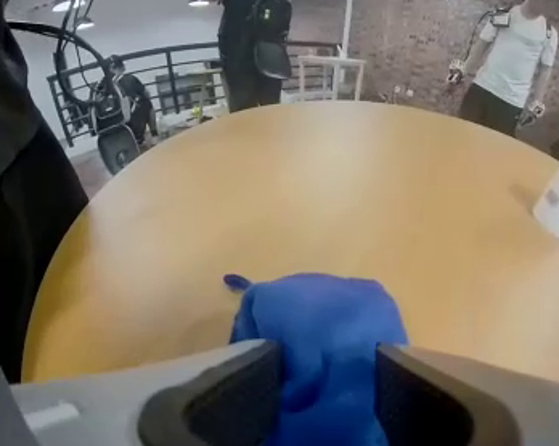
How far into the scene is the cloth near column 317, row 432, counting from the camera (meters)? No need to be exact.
Approximately 0.08 meters
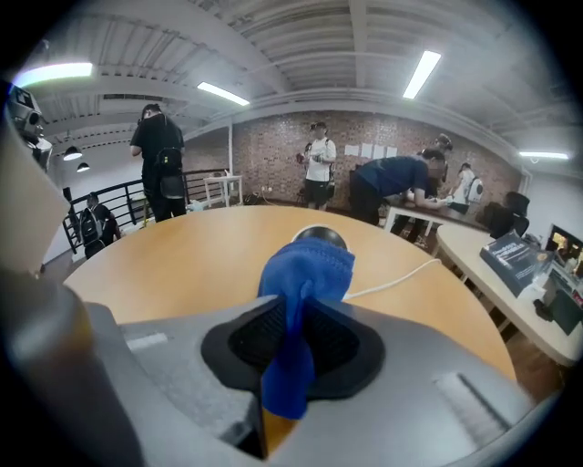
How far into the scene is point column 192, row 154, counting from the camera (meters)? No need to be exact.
Approximately 3.89 meters
